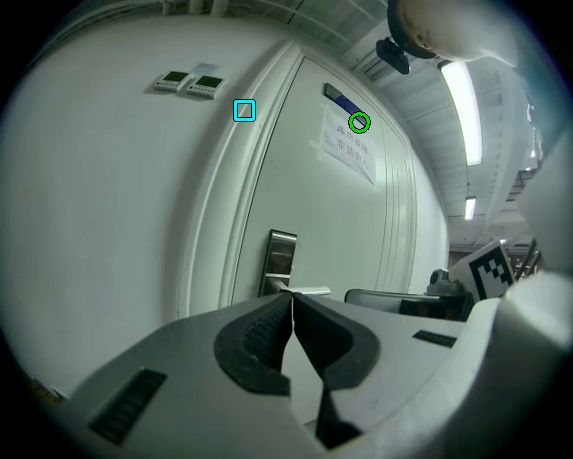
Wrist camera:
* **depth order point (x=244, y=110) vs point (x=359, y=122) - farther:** point (x=359, y=122)
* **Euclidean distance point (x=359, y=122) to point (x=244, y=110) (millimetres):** 535
